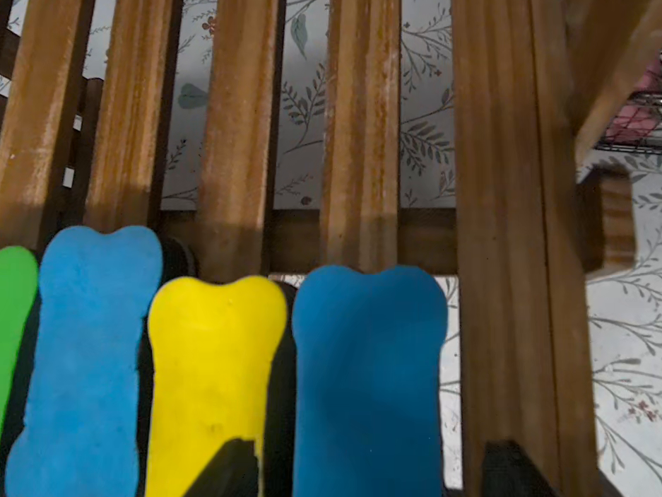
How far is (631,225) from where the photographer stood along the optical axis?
0.345ft

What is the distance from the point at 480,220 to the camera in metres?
0.134

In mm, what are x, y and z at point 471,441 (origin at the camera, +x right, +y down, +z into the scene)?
(38, 47, 128)

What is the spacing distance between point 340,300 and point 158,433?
0.054 m

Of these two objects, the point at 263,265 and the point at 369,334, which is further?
the point at 263,265

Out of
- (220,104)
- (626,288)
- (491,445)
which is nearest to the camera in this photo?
(491,445)

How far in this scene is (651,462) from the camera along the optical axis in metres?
0.244

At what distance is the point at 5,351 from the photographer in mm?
146

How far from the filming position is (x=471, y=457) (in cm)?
12.8

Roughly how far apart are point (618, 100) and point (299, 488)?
11.5 centimetres

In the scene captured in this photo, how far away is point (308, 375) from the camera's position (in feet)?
0.400

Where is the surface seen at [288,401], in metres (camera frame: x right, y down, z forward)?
(-0.010, 0.035, 0.125)

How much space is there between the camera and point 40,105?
0.593ft

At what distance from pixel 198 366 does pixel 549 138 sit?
11.3cm

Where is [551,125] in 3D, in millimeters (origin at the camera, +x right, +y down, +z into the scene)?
(65, -34, 132)

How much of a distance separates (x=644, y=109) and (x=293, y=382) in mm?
228

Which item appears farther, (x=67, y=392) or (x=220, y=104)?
(x=220, y=104)

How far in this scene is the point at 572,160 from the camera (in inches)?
5.11

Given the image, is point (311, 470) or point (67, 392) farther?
point (67, 392)

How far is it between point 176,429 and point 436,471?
0.210 ft

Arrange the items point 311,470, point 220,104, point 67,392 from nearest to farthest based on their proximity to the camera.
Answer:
point 311,470 < point 67,392 < point 220,104

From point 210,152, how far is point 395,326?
84 millimetres

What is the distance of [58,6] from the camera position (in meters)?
0.186
